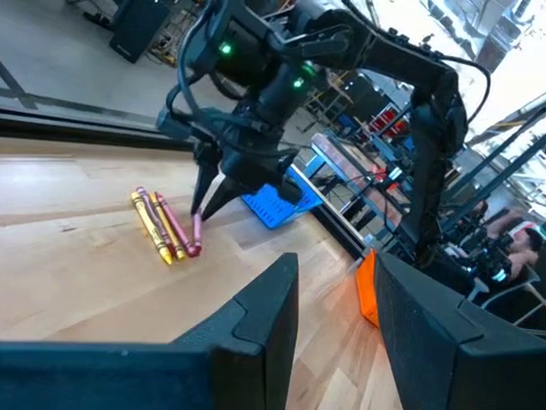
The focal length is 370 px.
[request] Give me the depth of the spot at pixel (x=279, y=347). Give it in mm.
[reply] ~67 millimeters
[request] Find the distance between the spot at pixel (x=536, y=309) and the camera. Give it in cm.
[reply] ~347.9 centimeters
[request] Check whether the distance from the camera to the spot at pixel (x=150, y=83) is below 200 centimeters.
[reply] No
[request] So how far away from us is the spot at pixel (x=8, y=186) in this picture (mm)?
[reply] ~303 millimeters
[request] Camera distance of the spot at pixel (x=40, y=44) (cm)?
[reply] ~244.1 centimeters
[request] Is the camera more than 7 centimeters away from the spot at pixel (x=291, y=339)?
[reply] Yes
